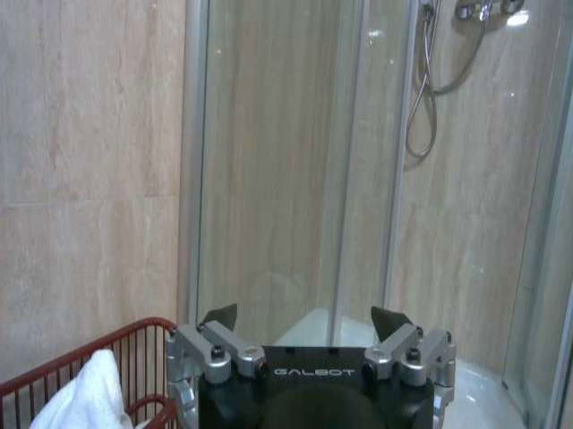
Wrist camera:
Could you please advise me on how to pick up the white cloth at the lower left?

Pinch a loose fold of the cloth and lift it slowly so it doesn't snag on the wire bars.

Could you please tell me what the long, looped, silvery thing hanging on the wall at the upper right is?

A shower hose

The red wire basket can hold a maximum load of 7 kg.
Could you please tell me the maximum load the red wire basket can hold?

The red wire basket can hold a maximum load of 7 kg.

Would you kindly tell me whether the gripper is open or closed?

The gripper is open, with its two fingers spread apart.

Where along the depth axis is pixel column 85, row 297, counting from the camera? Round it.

Seen from the camera, pixel column 85, row 297 lies at a depth of 49cm.

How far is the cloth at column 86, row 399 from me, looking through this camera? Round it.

The depth of the cloth at column 86, row 399 is 42cm.

